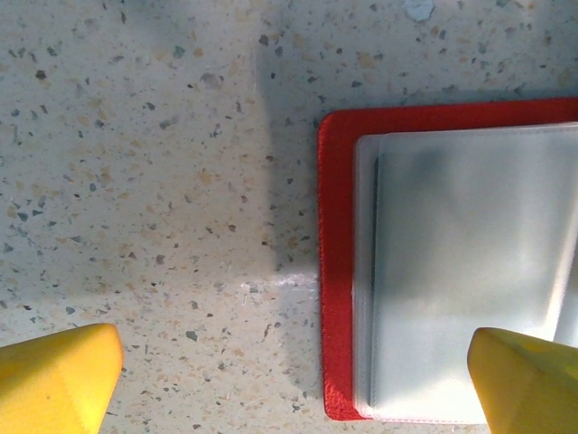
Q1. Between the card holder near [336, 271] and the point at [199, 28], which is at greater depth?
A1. card holder near [336, 271]

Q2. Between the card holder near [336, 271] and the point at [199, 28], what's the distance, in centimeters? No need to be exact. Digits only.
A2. 8

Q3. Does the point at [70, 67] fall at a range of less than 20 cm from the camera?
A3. Yes.

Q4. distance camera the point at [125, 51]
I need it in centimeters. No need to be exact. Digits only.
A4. 9

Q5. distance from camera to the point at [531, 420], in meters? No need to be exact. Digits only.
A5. 0.07

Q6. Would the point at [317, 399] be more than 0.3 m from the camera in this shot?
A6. No.

